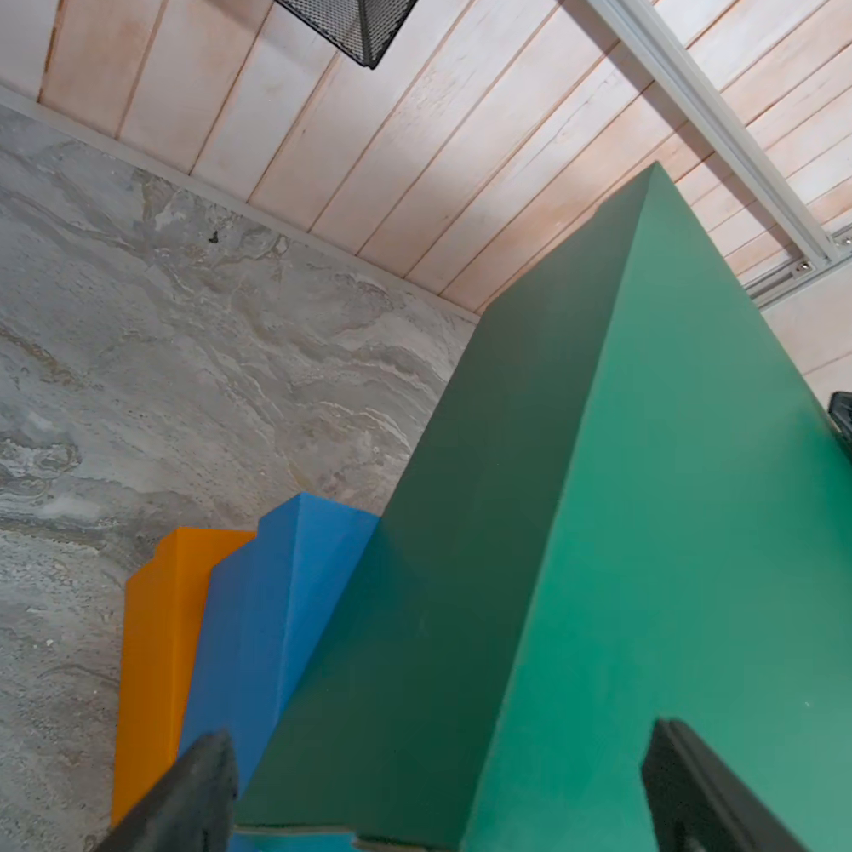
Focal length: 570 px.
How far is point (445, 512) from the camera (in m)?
0.206
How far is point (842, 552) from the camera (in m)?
0.279
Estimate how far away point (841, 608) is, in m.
0.253
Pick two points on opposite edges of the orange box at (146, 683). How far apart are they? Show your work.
Actual size ≈ 16.4 cm
Endpoints: (114, 776), (201, 528)
Size in pixels = √((201 − 114)² + (776 − 528)²) = 263 px
